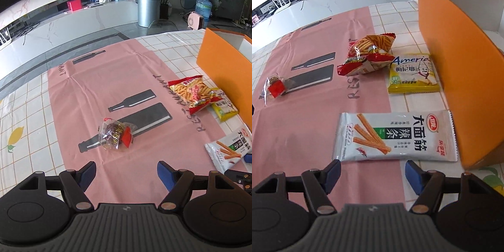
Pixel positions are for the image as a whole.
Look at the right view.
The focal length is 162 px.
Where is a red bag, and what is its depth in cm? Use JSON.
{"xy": [369, 52], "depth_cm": 19.3}
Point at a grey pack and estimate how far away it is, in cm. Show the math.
Pixel: (397, 137)
Edge pixels: (395, 112), (395, 159)
Size in the image = 159 - 112 = 47 px
Physical size ≈ 5.4 cm
Depth = focal length · physical size / size in the image = 162 · 5.4 / 47 = 18.6 cm
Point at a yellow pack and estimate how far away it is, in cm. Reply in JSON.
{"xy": [411, 74], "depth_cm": 20.1}
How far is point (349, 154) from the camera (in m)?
0.173
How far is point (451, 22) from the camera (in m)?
0.125
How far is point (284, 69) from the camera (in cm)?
29.9
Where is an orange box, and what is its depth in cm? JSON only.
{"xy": [472, 83], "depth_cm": 11.7}
